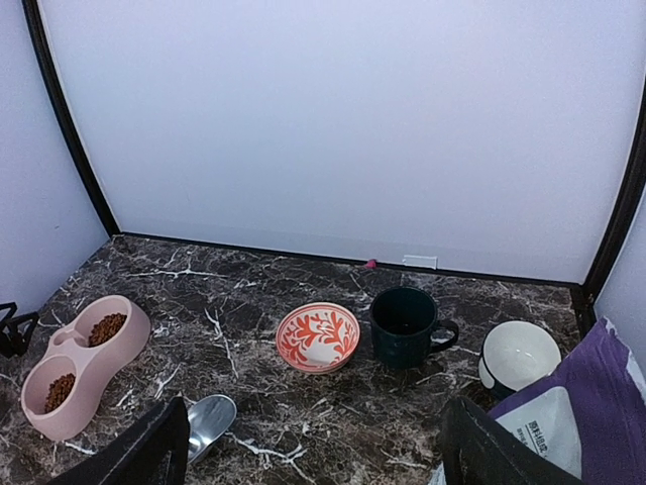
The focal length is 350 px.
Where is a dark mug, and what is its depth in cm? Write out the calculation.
Location: (405, 322)
Edge pixels: (374, 345), (436, 307)
Apparent size = √((436 - 374)² + (345 - 307)²) = 73 px
True size ≈ 9.6 cm
Depth = focal length · true size / apparent size = 350 · 9.6 / 73 = 46.0 cm
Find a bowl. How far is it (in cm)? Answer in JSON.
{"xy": [519, 354], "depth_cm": 37.5}
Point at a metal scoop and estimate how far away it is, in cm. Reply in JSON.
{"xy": [212, 414], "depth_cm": 37.0}
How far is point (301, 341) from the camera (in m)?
0.494
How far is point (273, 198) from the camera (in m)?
0.661
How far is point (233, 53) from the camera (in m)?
0.508
